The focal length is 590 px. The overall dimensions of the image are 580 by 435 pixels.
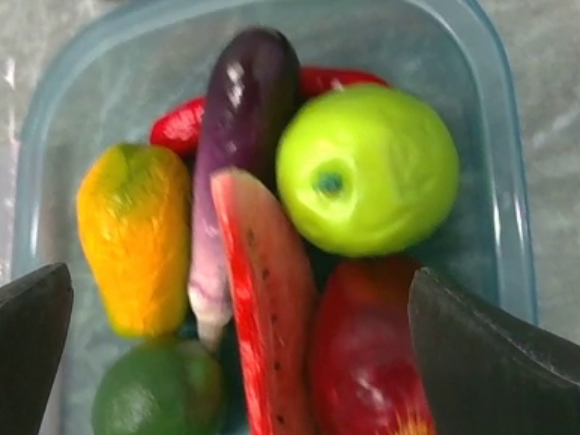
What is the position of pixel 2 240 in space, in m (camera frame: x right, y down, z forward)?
(-0.214, 0.017, 0.426)

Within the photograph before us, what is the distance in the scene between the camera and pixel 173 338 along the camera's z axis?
1.017 feet

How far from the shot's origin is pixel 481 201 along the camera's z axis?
0.289 m

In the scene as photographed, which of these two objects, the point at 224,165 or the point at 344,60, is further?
the point at 344,60

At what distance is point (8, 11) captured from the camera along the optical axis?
445 mm

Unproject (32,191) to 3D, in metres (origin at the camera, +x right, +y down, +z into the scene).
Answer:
(-0.140, -0.014, 0.311)

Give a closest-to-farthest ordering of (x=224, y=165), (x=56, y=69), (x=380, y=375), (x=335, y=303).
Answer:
(x=380, y=375)
(x=335, y=303)
(x=224, y=165)
(x=56, y=69)

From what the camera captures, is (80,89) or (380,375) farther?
(80,89)

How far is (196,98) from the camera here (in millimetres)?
332

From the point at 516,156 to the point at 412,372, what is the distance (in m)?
0.089

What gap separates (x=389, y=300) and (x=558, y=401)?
16.5cm

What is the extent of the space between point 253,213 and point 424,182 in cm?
7.1

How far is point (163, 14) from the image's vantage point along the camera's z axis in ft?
0.952

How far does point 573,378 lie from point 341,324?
165mm

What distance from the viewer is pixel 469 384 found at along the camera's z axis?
0.107 m

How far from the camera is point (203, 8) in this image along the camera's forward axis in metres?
0.283

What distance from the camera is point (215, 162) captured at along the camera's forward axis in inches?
10.95

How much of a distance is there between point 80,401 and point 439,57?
1.003 feet

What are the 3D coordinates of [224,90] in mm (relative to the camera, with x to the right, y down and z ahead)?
(-30, -58, 269)

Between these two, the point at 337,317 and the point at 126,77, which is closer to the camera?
the point at 337,317

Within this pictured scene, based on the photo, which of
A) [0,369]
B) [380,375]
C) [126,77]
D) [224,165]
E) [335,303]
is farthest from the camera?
[126,77]

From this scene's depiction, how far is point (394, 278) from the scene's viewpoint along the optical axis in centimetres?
24.8

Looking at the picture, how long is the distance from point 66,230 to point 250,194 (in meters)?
0.207
